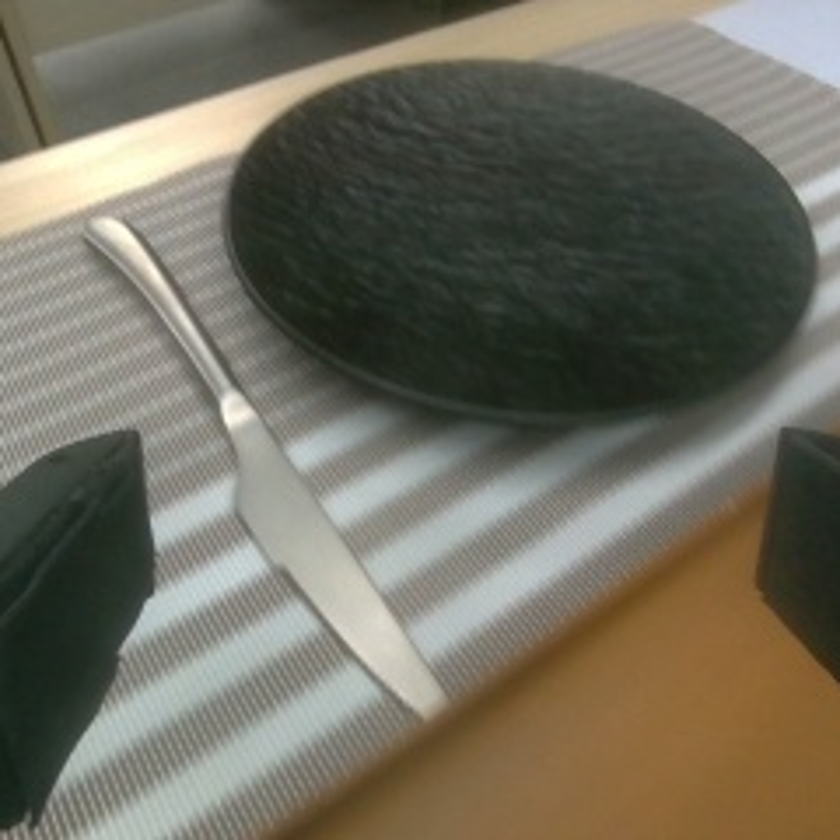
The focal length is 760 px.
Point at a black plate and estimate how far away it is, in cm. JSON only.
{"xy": [519, 236], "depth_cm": 28.0}
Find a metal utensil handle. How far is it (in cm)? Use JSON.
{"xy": [110, 236], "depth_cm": 28.2}
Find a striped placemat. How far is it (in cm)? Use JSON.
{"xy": [1, 355], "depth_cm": 25.4}
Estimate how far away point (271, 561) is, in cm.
20.6
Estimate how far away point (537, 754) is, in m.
0.173
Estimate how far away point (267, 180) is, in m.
0.282
